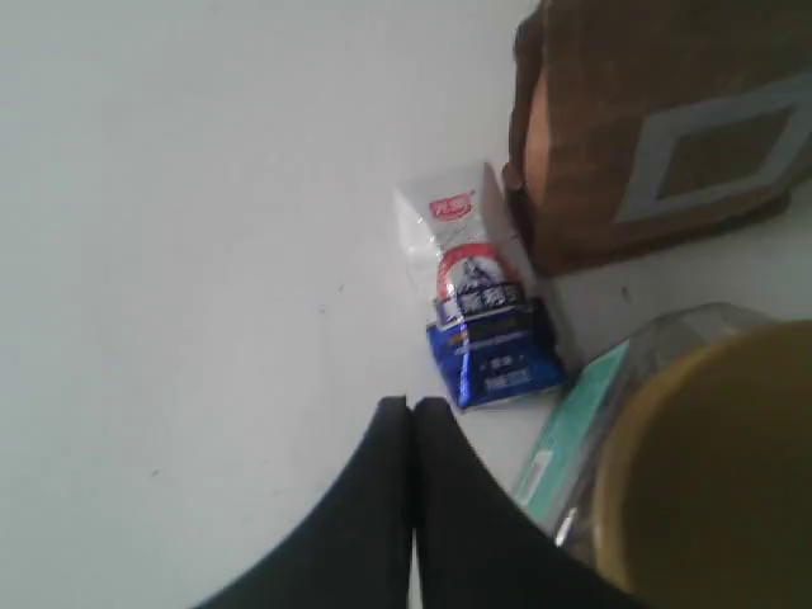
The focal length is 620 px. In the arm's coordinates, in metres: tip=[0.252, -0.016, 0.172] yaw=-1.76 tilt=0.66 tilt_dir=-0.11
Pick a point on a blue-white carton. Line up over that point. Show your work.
Blue-white carton: pixel (480, 305)
Where the gripper would land: (431, 457)
Error right in the picture ≈ 0.021 m
Error up in the picture ≈ 0.058 m
Picture right, in the arm's axes = (cos(yaw), sin(yaw)) = (cos(-1.76), sin(-1.76)) = (-0.188, -0.982)
Picture up, in the arm's axes = (-sin(yaw), cos(yaw)) = (0.982, -0.188)
Move = error right × picture right + error up × picture up = 0.021 × (-0.188, -0.982) + 0.058 × (0.982, -0.188) = (0.053, -0.032) m
Target = tip + move = (0.252, -0.016) + (0.053, -0.032) = (0.305, -0.048) m
Length of the move = √(0.053² + (-0.032)²) = 0.062 m
Lined up before moving (within 0.02 m)? 0.062 ≥ 0.02, so no
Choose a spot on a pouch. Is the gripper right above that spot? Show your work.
Pouch: pixel (660, 126)
Where the gripper would land: (431, 457)
Error right in the picture ≈ 0.077 m
Error up in the picture ≈ 0.101 m
Picture right, in the arm's axes = (cos(yaw), sin(yaw)) = (cos(-1.76), sin(-1.76)) = (-0.188, -0.982)
Picture up, in the arm's axes = (-sin(yaw), cos(yaw)) = (0.982, -0.188)
Move = error right × picture right + error up × picture up = 0.077 × (-0.188, -0.982) + 0.101 × (0.982, -0.188) = (0.085, -0.095) m
Target = tip + move = (0.252, -0.016) + (0.085, -0.095) = (0.337, -0.111) m
Length of the move = √(0.085² + (-0.095)²) = 0.127 m
Lined up (within 0.02 m)? 0.127 ≥ 0.02, so no
